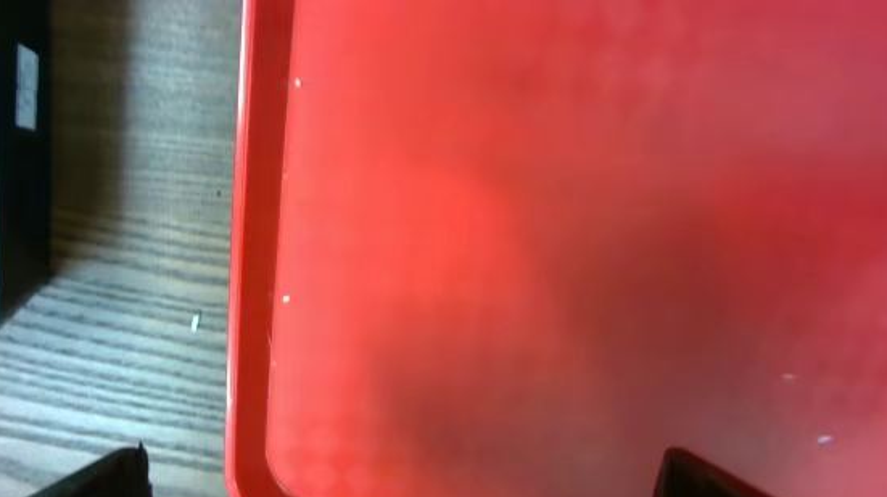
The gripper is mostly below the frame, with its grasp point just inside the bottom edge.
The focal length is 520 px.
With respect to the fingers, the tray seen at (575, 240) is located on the right.
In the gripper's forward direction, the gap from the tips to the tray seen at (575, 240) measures 119 mm.
